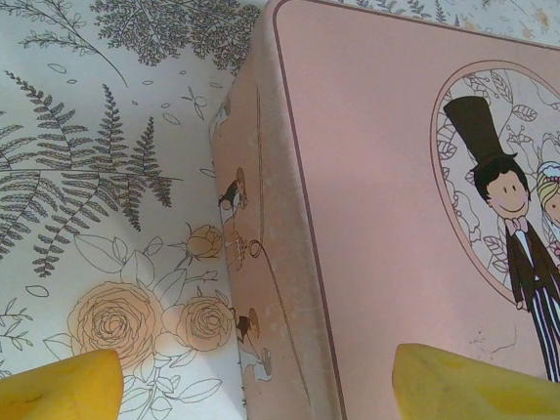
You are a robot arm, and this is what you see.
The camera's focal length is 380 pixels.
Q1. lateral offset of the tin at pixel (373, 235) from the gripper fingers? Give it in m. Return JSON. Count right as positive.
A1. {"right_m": 0.038}

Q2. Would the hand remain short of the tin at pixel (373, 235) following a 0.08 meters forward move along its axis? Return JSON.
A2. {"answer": false}

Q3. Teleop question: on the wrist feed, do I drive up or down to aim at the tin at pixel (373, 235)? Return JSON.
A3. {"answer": "up"}

